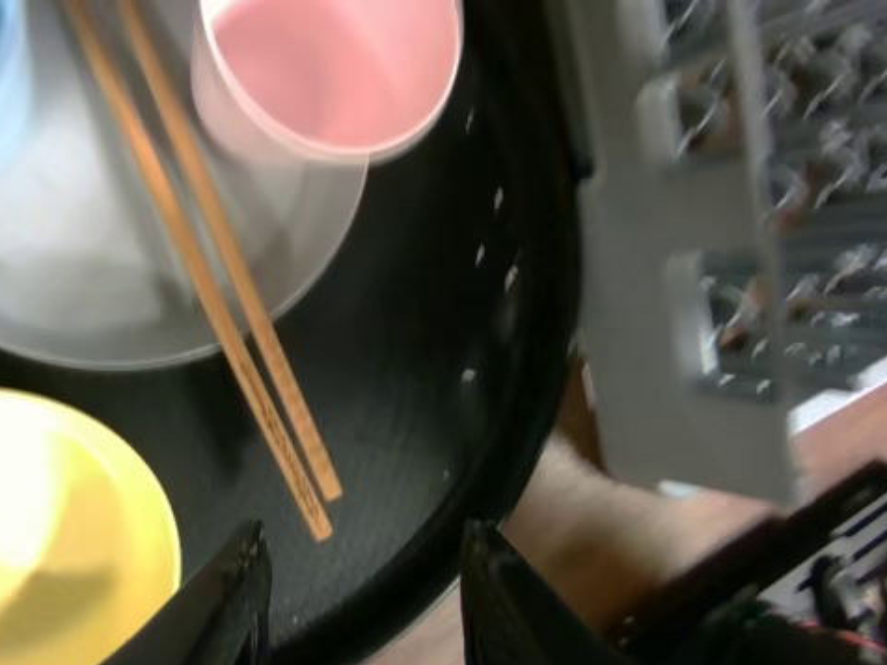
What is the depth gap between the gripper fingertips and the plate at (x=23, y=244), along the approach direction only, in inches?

Roughly 5.4 in

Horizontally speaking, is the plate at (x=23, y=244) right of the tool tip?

No

